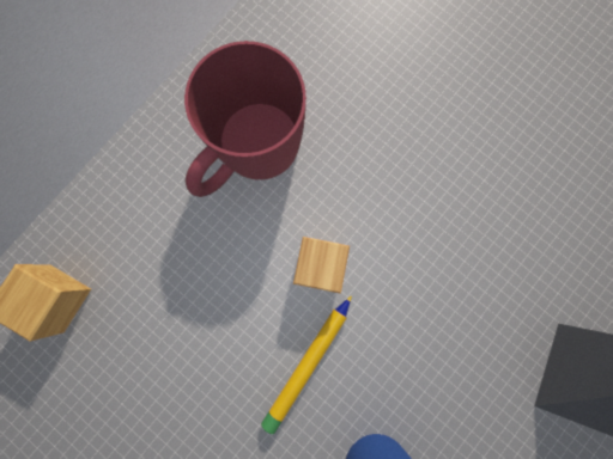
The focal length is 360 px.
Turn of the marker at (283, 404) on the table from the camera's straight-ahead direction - 30 degrees
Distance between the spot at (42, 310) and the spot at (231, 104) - 18.8 cm
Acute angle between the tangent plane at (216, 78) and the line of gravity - 2 degrees
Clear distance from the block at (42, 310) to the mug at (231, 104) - 10.4 cm
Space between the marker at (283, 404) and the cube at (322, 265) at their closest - 0.8 cm
